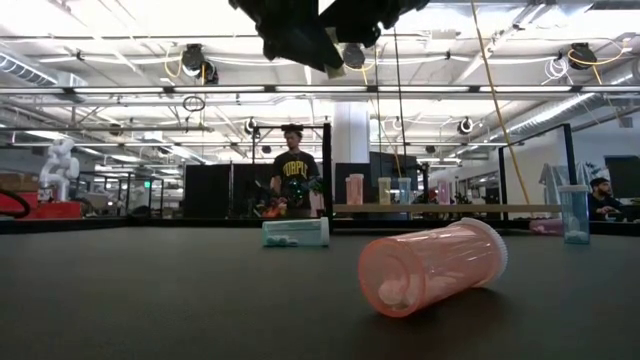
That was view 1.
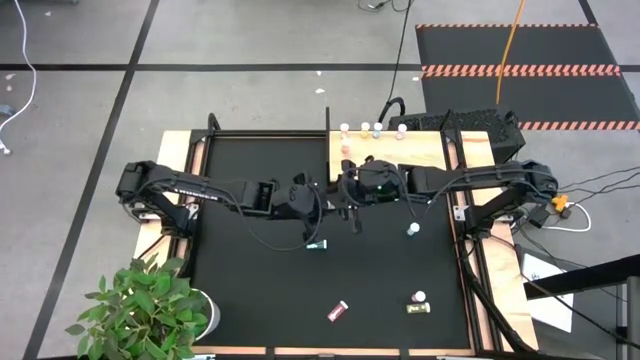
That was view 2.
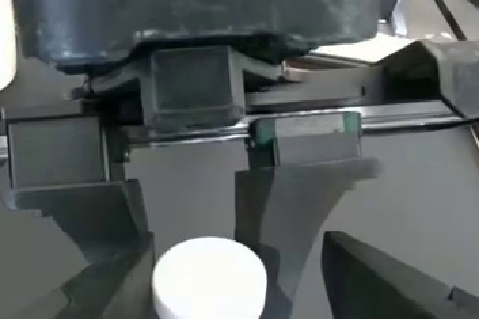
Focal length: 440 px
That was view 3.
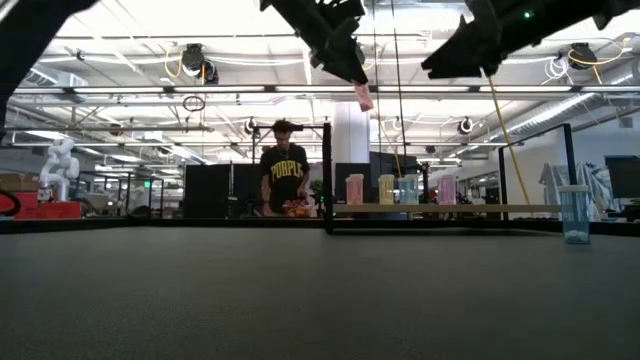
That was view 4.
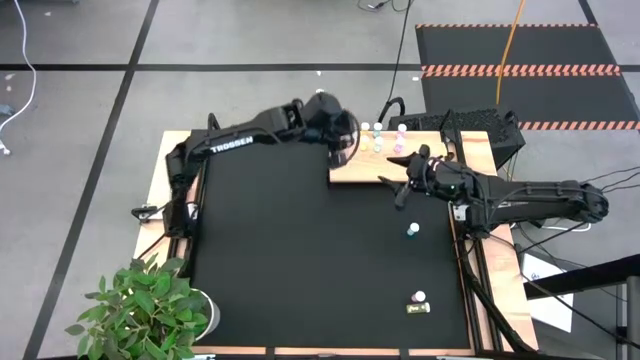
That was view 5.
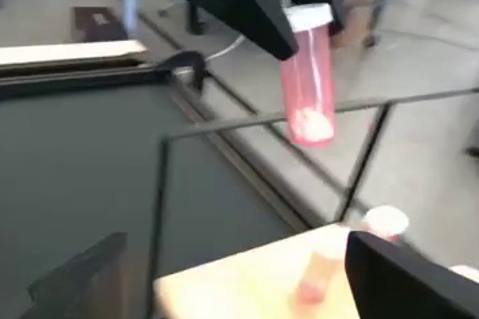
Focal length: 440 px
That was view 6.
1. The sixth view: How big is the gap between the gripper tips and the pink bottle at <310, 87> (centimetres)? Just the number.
11.1
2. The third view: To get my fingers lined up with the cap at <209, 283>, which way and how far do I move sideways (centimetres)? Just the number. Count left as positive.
+0.7
